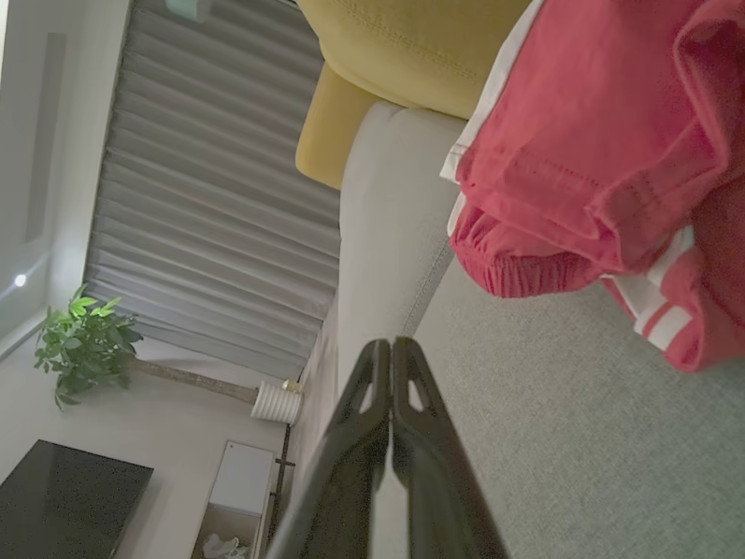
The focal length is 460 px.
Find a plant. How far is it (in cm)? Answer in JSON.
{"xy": [87, 350], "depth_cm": 326.7}
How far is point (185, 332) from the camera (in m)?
4.299
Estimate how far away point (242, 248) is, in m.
3.981
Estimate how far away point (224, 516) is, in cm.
268.9
